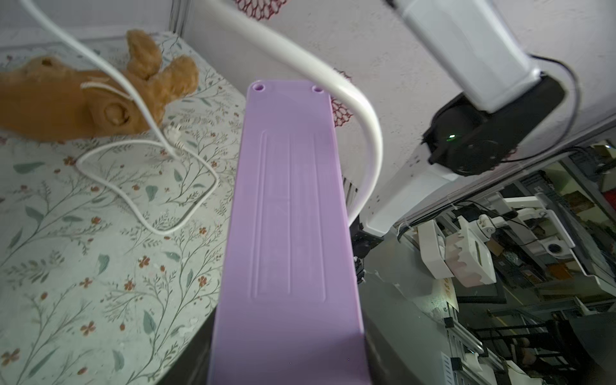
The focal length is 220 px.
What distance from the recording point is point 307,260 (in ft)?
0.268

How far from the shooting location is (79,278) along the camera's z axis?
0.287 meters

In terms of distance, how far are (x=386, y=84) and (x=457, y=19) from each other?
438 mm

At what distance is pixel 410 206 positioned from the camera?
394mm

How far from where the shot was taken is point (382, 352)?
0.215ft

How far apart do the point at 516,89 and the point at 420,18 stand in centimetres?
13.9

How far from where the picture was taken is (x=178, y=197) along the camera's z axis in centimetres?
41.2

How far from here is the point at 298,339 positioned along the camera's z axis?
71 millimetres

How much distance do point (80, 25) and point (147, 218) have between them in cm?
46.0

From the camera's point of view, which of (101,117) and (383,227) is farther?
(383,227)

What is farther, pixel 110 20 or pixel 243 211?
pixel 110 20

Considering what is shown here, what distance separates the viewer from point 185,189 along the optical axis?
428mm

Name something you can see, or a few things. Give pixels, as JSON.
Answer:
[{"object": "cord", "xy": [333, 81]}]

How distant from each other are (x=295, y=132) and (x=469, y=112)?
305 mm

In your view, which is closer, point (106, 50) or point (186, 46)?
point (106, 50)

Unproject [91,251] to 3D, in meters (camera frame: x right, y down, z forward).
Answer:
(-0.287, 0.081, 0.306)

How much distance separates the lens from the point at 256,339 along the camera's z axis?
70 millimetres

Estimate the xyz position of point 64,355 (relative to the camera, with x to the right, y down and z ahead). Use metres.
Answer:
(-0.264, 0.180, 0.248)
